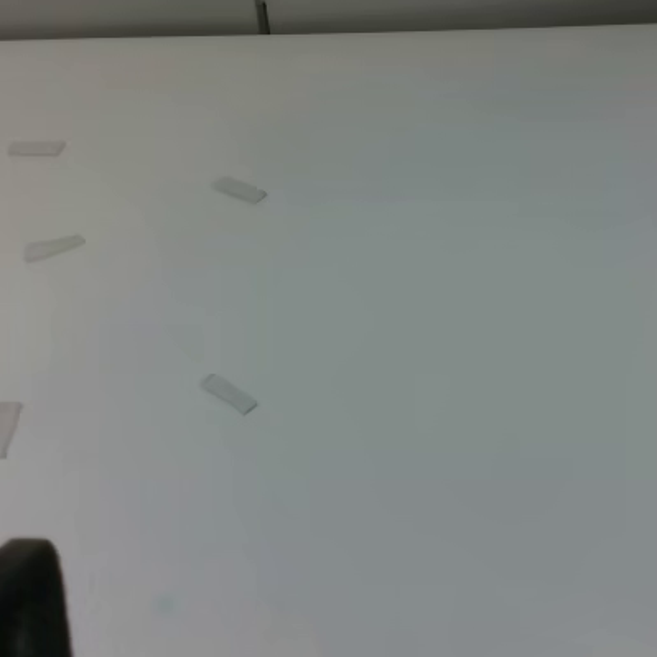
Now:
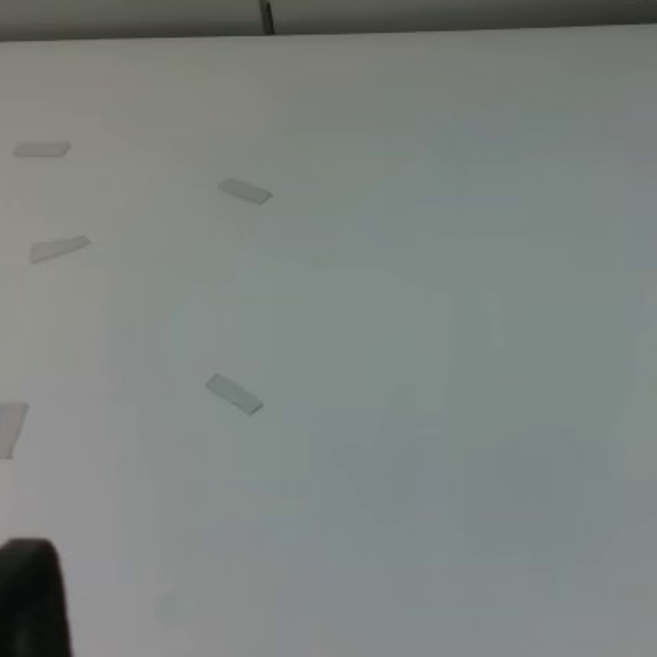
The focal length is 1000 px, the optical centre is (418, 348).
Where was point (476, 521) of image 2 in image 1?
[471, 520]
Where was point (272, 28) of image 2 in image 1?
[267, 27]
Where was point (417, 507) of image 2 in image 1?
[411, 507]
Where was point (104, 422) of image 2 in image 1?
[99, 422]
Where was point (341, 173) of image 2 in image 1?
[336, 172]
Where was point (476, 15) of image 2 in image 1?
[472, 14]
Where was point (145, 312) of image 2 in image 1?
[140, 311]
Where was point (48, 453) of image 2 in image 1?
[43, 453]
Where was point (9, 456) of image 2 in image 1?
[3, 456]
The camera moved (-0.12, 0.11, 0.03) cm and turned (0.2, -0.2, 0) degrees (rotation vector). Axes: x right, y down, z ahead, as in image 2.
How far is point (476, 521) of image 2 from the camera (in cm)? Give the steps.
Match in image 1: (471, 520)
Lens distortion: small
Corrected for the turn = (471, 520) rotated by (-0.2, 0.2, 0) degrees = (475, 524)
Disparity in y = 524 - 521 = 3 px, too small to triangulate
Depth by eye: about 42.9 cm
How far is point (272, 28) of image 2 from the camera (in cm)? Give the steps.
Match in image 1: (267, 27)
Lens distortion: small
Corrected for the turn = (267, 27) rotated by (-0.2, 0.2, 0) degrees = (271, 31)
Disparity in y = 31 - 28 = 3 px, too small to triangulate
Depth by eye: about 74.0 cm
